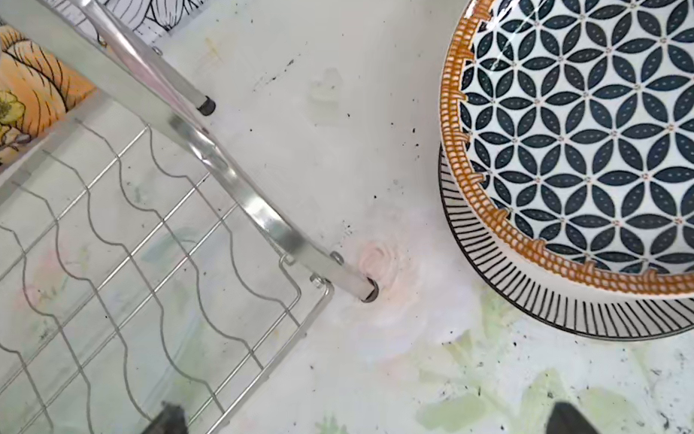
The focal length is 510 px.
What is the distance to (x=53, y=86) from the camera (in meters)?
0.530

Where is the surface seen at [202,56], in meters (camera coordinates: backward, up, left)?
(-0.501, 0.153, 0.144)

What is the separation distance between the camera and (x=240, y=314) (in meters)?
0.408

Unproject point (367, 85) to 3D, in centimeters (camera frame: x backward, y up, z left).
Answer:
(-43.3, 10.9, -1.8)

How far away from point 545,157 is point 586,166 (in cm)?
2.2

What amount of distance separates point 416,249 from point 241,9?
0.978 ft

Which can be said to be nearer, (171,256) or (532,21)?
(532,21)

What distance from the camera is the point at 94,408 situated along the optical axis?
1.390ft

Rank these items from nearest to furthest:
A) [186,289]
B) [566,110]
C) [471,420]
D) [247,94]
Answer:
[566,110], [471,420], [186,289], [247,94]

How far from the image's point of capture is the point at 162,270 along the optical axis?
44.2 centimetres

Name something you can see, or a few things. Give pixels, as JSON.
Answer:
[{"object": "leg", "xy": [337, 261]}]

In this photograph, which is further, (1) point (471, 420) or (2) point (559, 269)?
(1) point (471, 420)

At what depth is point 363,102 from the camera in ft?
1.407

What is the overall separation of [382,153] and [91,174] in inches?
11.32

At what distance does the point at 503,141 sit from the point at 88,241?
1.235 ft

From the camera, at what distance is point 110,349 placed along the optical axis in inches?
17.14

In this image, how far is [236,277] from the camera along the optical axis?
41.8 centimetres

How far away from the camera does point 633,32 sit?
0.263m
